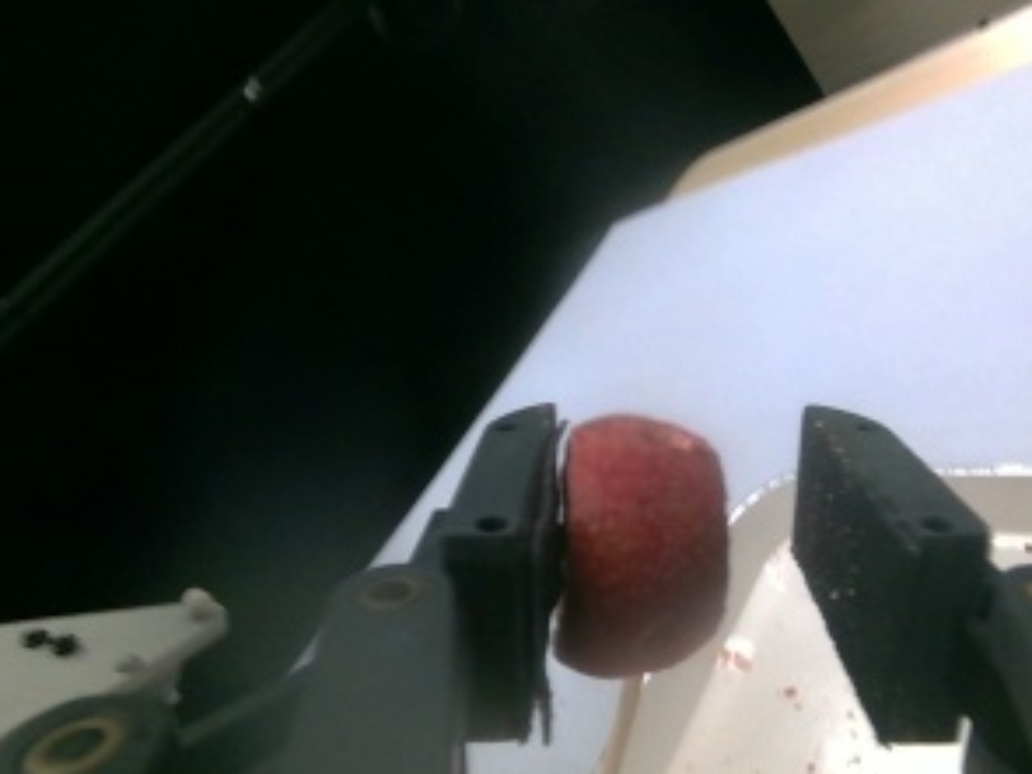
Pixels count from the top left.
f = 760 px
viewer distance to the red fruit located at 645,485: 9 centimetres.
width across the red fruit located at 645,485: 2 centimetres.
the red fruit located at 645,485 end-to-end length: 3 centimetres.
